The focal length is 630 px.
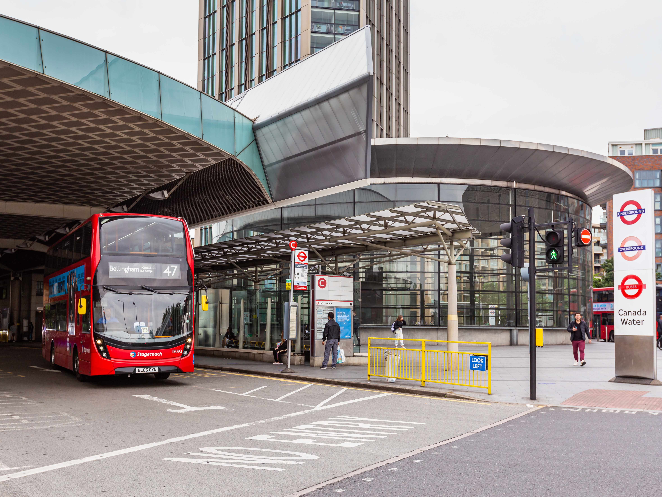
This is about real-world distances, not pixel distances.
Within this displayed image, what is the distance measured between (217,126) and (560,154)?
2028 cm

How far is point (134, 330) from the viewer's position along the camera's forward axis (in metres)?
14.3

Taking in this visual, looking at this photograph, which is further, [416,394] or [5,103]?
[5,103]

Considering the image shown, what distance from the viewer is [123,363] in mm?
14166

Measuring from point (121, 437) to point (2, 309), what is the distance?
59841 millimetres

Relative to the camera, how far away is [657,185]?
241ft

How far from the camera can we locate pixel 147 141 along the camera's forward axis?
20.7m

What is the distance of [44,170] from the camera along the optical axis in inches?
962

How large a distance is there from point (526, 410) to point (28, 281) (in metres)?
55.5

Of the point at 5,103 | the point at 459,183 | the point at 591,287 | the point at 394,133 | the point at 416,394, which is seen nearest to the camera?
the point at 416,394

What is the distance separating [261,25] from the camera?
5540 cm

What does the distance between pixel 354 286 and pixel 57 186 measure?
582 inches

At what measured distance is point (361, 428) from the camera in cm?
915

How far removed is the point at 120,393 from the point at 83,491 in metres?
8.31

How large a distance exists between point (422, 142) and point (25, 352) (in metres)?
22.7

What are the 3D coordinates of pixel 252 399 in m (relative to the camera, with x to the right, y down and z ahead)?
(-1.56, 2.97, 12.43)

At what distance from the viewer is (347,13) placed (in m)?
51.5

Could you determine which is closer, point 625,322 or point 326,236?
point 625,322

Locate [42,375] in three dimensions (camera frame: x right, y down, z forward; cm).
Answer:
(-827, 362, 1787)

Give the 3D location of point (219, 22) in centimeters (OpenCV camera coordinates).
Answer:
(-1069, -2166, 6026)

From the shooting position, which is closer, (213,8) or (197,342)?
(197,342)

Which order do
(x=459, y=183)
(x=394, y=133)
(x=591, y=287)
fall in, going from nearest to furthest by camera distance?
(x=459, y=183) → (x=591, y=287) → (x=394, y=133)

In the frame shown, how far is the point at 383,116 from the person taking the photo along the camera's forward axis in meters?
56.8
